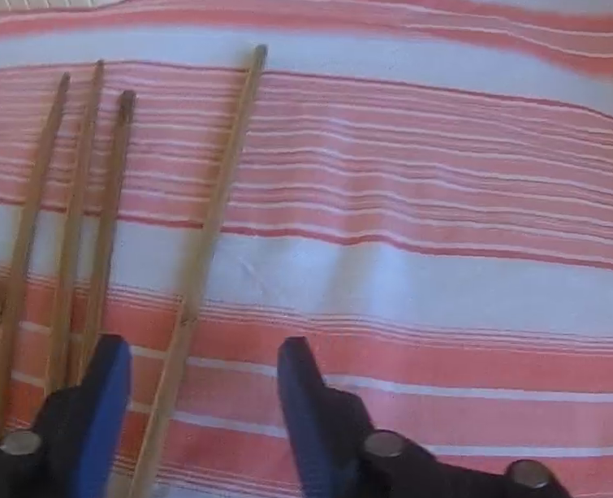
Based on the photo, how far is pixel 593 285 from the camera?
155 millimetres

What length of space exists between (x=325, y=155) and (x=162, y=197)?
6.1cm

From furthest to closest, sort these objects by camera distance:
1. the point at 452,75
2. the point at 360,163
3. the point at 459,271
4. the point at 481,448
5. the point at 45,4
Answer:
the point at 45,4 → the point at 452,75 → the point at 360,163 → the point at 459,271 → the point at 481,448

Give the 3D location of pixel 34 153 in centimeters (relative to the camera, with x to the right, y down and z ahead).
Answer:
(-10.9, -3.8, 17.8)

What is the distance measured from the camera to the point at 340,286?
0.15 m

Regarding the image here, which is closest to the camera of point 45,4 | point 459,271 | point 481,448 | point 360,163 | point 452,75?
point 481,448

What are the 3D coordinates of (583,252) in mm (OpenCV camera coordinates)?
(102, 3, 162)

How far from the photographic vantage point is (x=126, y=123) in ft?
0.61

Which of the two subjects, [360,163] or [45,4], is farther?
[45,4]

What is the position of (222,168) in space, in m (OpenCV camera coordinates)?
(-0.030, -0.029, 0.177)

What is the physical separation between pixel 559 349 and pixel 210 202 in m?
0.13

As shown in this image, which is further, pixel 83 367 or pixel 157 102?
pixel 157 102

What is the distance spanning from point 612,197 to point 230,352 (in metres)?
0.16

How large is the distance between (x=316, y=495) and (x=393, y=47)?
0.640 feet

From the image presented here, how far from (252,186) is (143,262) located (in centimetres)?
4.7

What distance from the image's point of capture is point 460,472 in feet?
0.27

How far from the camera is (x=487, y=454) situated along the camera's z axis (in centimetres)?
12.8

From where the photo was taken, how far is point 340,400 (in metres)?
0.10

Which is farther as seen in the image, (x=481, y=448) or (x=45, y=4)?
(x=45, y=4)

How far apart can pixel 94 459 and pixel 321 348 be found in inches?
3.09

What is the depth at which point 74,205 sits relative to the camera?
0.535 feet

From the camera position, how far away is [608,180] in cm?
17.9

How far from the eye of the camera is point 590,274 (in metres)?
0.16
